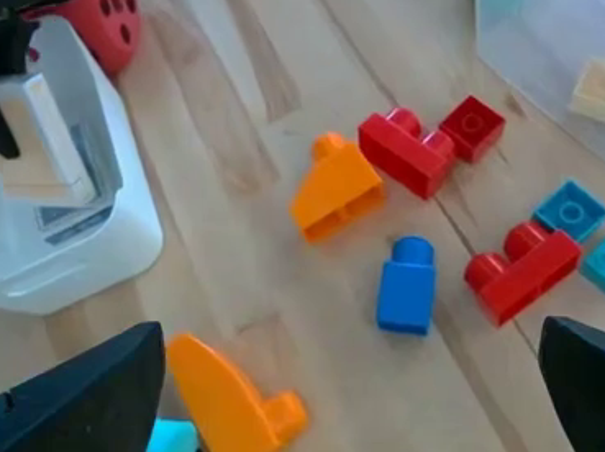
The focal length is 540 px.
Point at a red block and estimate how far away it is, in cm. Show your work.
Position in the image: (413, 158)
Edges: (365, 121), (446, 174)
Apparent size = sqrt((446 - 365)^2 + (174 - 121)^2) = 97 px
Real size: about 6.6 cm
Distance = focal length * real size / apparent size = 540 * 6.6 / 97 = 36.7 cm
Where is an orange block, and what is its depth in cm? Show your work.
Position in the image: (341, 190)
Edges: (291, 206), (367, 160)
Apparent size = sqrt((367 - 291)^2 + (206 - 160)^2) = 89 px
Real size: about 5.9 cm
Distance = focal length * real size / apparent size = 540 * 5.9 / 89 = 35.8 cm
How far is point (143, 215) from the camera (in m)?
0.372
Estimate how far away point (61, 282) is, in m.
0.359
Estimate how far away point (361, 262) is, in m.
0.368
